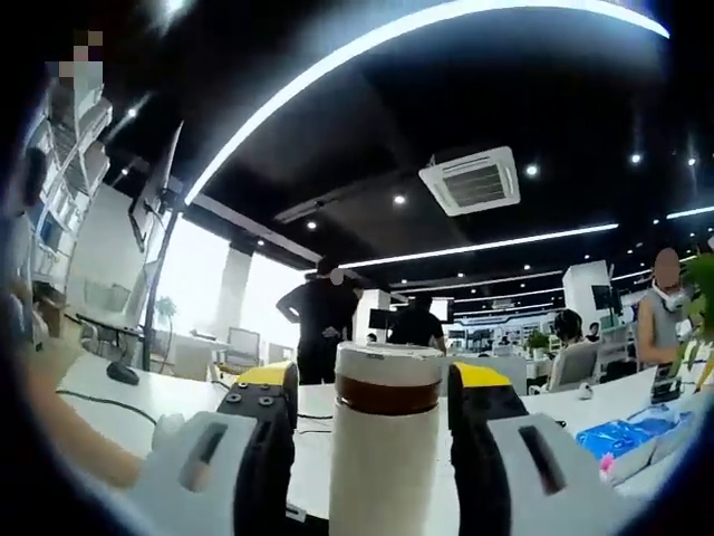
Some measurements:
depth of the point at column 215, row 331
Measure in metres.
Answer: About 3.717 m.
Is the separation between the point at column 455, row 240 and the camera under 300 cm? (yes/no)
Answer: No.
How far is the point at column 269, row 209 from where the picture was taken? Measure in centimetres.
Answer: Close to 370.1 cm.
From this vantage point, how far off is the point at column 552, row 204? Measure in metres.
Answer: Maybe 2.704 m.
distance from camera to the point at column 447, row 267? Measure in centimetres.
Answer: Looks like 528.2 cm.
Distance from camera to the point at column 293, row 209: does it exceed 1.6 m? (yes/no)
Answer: Yes.
